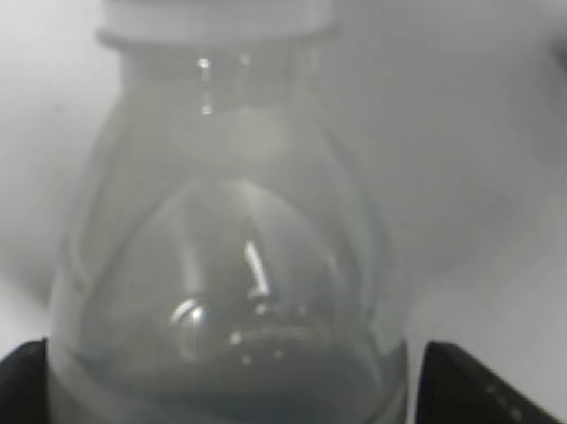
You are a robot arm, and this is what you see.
* **fingertip centering move for the bottle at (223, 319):** 0.2 centimeters to the left, then 0.6 centimeters up
* **forward gap from the jaw tips along the gripper's pointing direction to the bottle:** 1.4 centimeters
